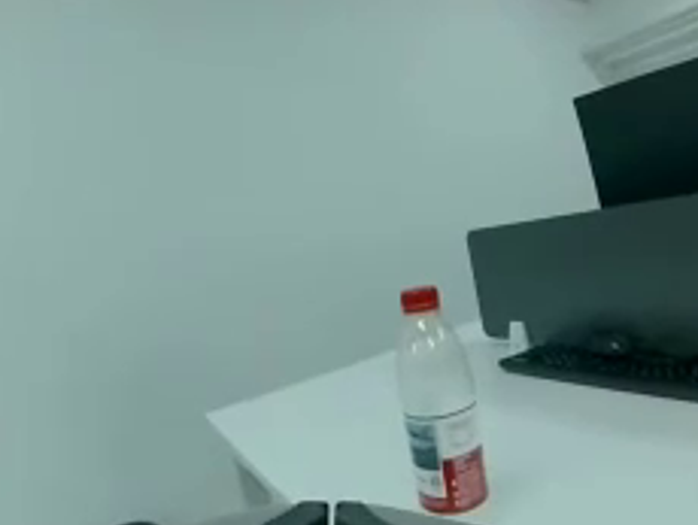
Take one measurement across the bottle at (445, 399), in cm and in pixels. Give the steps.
Physical size ≈ 6.1 cm
Edge pixels: (400, 406), (475, 395)
Size in pixels = sqrt((475 - 400)^2 + (406 - 395)^2) = 76 px
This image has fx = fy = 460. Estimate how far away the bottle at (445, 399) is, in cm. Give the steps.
Distance from the camera = focal length * physical size / size in pixels = 460 * 6.1 / 76 = 36.9 cm
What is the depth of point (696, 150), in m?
0.638
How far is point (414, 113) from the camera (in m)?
2.035
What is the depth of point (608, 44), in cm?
280.0
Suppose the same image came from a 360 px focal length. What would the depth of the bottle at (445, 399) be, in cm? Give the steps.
Distance from the camera = focal length * physical size / size in pixels = 360 * 6.1 / 76 = 28.9 cm
